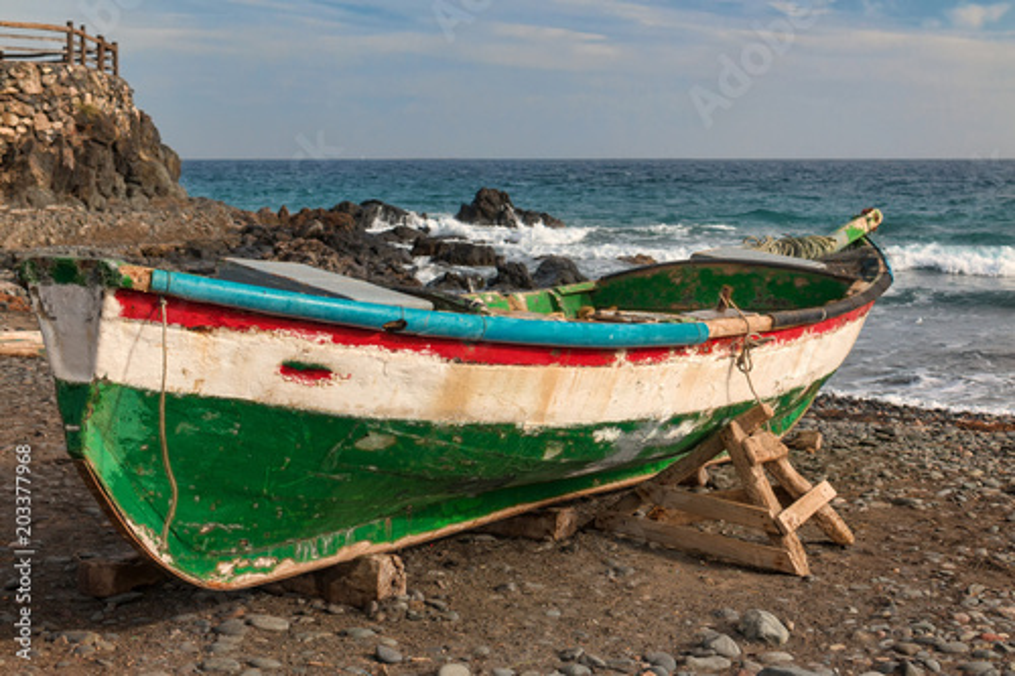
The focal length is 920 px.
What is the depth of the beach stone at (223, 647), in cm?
386.8
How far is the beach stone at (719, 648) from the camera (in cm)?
399.8
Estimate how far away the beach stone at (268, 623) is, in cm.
412.9
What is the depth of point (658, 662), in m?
3.90
